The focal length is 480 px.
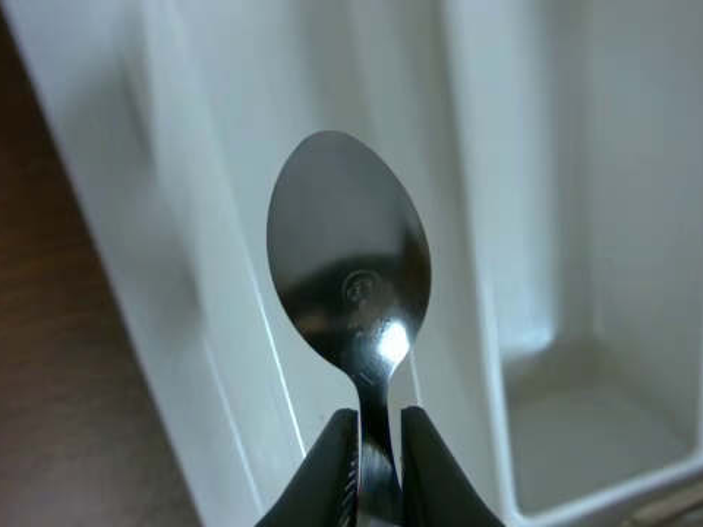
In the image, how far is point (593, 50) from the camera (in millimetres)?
153

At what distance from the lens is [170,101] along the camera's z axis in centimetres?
14.8

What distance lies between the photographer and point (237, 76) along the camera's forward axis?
0.497ft

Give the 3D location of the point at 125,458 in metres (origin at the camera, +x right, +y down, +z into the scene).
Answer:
(-0.085, 0.074, 0.184)

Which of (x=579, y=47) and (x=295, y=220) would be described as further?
(x=579, y=47)

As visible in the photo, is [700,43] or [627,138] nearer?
[700,43]

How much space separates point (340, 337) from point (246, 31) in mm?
111

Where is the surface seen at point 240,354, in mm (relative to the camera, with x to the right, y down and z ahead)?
(-40, 33, 177)

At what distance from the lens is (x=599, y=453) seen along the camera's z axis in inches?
6.97

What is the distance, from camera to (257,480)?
194 mm

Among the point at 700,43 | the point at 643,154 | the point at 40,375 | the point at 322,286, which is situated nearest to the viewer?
the point at 322,286

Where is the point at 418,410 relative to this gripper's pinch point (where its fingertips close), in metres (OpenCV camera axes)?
(0.007, -0.006, -0.006)

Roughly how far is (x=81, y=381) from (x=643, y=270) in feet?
0.67

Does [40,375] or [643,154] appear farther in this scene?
[40,375]

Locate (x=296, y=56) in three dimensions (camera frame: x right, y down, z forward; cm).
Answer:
(-1.7, -6.6, 15.2)

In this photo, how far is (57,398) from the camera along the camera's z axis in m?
0.17

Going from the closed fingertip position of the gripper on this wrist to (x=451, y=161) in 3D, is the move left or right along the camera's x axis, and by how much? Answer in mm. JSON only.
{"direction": "right", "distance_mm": 30}

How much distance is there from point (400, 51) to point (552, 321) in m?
0.12

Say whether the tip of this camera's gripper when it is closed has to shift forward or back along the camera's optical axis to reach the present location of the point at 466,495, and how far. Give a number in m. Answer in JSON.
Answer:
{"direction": "back", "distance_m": 0.035}

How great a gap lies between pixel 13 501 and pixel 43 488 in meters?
0.01

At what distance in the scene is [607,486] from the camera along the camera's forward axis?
16.6 cm

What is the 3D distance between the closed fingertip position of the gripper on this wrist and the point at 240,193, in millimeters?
96

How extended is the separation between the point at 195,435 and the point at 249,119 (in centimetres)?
11.8

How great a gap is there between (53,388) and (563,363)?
198 millimetres

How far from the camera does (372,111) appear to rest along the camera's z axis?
0.16m

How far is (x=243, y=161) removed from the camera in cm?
15.8

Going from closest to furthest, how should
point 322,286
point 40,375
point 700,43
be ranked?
point 322,286
point 700,43
point 40,375
